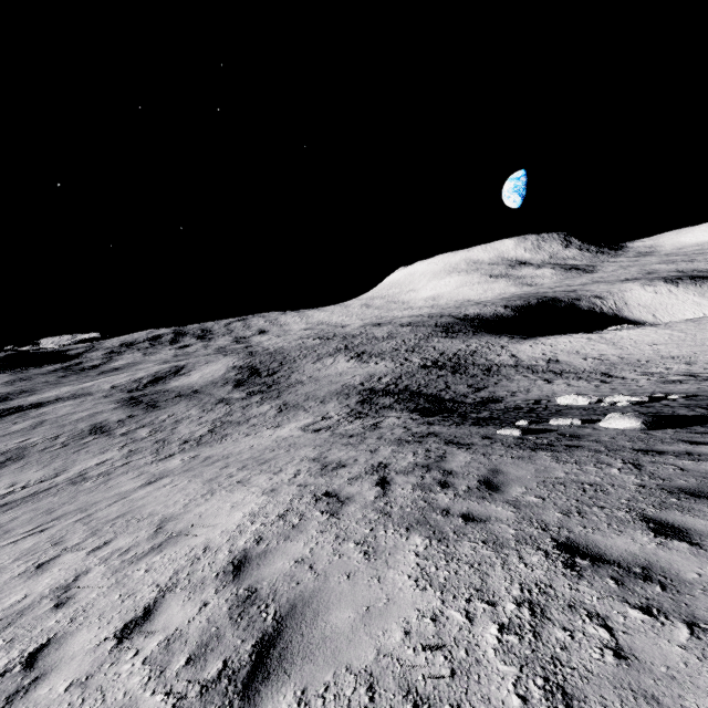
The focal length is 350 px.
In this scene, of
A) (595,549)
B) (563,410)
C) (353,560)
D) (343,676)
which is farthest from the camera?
(563,410)

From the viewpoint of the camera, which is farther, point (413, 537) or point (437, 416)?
point (437, 416)

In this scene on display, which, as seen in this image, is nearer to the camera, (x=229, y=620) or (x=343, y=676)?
(x=343, y=676)

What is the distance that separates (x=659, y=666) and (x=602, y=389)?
24.9m

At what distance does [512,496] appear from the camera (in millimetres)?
5184

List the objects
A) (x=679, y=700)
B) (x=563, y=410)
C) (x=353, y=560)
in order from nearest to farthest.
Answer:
(x=679, y=700) < (x=353, y=560) < (x=563, y=410)

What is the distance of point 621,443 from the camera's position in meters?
7.27

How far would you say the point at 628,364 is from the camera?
102ft

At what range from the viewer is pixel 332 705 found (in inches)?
98.0

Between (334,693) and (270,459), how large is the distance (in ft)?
34.0

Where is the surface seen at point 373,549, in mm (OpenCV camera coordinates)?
(237, 2389, 4332)

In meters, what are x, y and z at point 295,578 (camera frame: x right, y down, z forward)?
(-0.67, 2.60, 4.11)

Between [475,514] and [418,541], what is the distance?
975 mm

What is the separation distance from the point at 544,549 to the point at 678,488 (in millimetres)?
2448

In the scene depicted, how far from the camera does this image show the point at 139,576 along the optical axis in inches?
203

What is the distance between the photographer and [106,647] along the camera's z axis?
3670 mm

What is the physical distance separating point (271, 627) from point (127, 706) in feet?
3.91

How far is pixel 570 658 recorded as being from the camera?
95.5 inches

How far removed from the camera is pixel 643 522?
3.91 meters

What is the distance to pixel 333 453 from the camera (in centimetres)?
1116

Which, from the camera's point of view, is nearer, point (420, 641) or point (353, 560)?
point (420, 641)

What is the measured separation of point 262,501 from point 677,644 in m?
6.32

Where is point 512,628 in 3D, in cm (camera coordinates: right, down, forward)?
(124, 215, 277)
